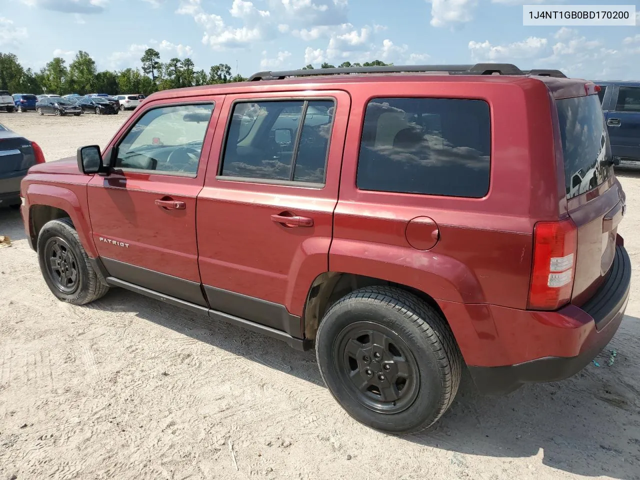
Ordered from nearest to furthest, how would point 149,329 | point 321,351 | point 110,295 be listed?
point 321,351
point 149,329
point 110,295

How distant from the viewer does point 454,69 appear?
2734mm

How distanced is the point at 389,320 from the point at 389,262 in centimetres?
30

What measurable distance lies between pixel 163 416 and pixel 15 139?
20.5ft

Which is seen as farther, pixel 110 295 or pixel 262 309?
pixel 110 295

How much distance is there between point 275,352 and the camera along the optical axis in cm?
369

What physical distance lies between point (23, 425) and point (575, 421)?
125 inches

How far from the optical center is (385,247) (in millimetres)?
2500

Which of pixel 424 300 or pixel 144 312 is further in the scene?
pixel 144 312

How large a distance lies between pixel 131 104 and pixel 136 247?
45.2 meters

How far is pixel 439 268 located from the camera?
2342mm

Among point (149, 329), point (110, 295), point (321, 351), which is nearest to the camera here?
point (321, 351)

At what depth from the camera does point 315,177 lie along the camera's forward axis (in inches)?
110

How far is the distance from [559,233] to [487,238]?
29cm

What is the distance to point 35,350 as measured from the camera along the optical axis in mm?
3746

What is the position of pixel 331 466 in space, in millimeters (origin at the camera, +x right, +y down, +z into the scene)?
(58, 1162, 2543)

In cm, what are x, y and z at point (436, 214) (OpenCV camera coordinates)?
(55, -12, 236)

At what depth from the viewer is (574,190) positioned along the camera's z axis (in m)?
2.32

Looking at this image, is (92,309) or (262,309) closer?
(262,309)

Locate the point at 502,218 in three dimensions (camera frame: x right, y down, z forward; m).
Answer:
(0.81, -0.10, 2.21)

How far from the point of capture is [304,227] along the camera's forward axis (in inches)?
109

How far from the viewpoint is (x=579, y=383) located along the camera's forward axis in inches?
125

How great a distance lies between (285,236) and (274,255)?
15cm
